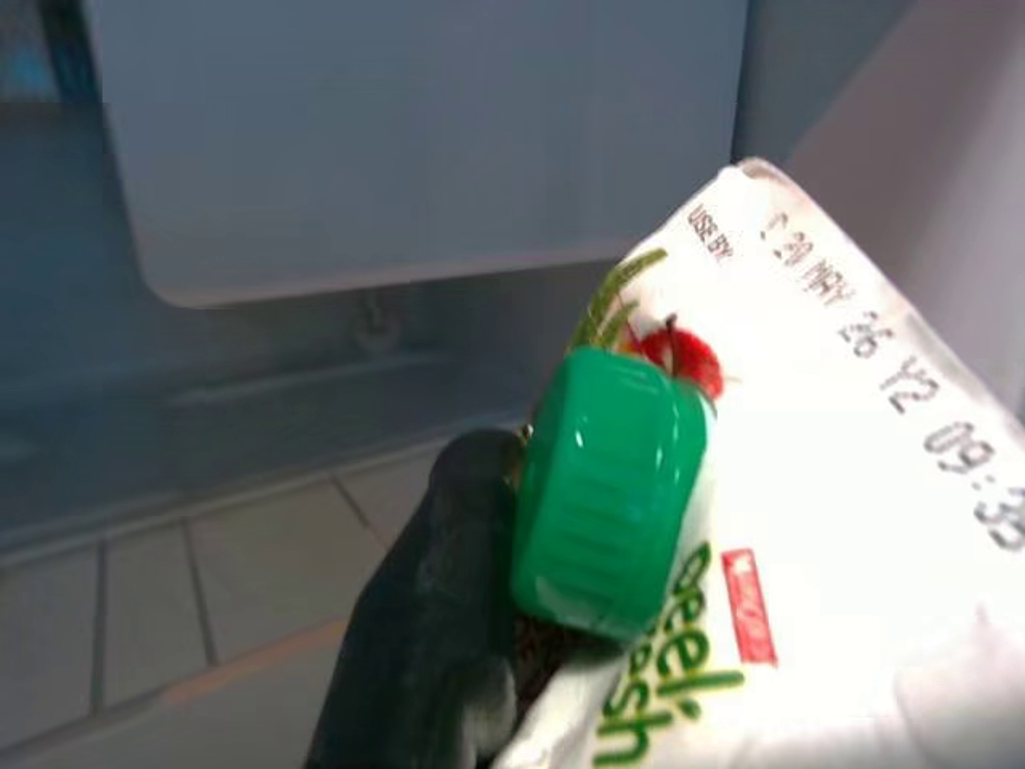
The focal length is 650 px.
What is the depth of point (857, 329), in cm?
6.6
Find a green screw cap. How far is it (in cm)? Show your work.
Pixel: (617, 444)
Endpoints: (569, 625), (639, 360)
Apparent size = sqrt((639 - 569)^2 + (625 - 360)^2) = 274 px
Actual size: about 2.7 cm
Depth = focal length * actual size / apparent size = 650 * 2.7 / 274 = 6.4 cm
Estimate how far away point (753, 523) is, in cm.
6.3
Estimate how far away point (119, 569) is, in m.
0.25
